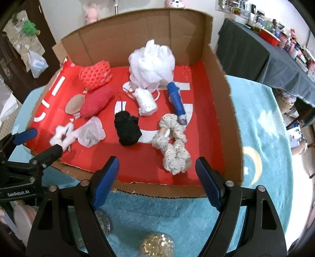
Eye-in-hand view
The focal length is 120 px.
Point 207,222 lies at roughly 4.5 inches from the camera.
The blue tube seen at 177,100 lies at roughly 7.1 inches from the camera.
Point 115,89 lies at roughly 9.2 inches from the camera.
